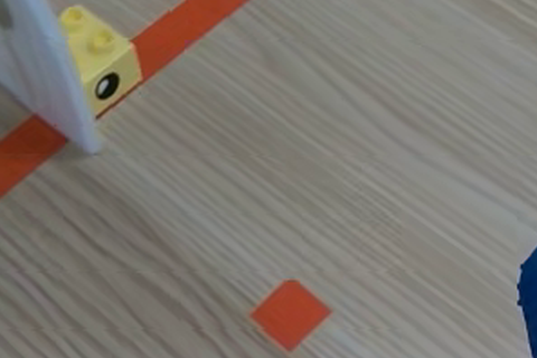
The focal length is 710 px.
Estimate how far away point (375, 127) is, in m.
0.268
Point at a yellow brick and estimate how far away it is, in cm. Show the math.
Position in the image: (98, 56)
Opposite edges: (88, 9), (119, 98)
Size in pixels = sqrt((119 - 88)**2 + (98 - 9)**2) = 94 px
Real size ~ 3.4 cm
Distance from the camera = focal length * real size / size in pixels = 710 * 3.4 / 94 = 25.7 cm
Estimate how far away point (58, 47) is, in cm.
22.1
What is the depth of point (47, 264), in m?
0.240
